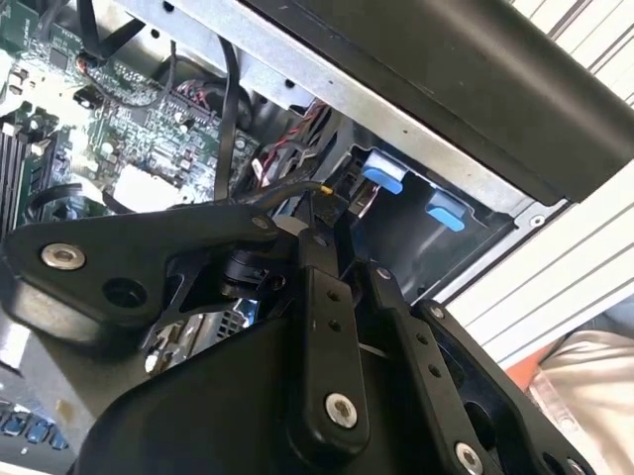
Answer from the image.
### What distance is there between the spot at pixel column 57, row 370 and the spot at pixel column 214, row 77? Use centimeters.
24.0 cm.

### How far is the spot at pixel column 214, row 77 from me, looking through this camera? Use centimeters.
26.2 cm.

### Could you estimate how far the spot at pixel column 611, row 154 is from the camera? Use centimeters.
12.4 cm.

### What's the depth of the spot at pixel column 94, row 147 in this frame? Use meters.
0.299 m.

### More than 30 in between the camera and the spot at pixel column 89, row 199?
Nope.

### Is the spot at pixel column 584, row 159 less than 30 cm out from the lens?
Yep.

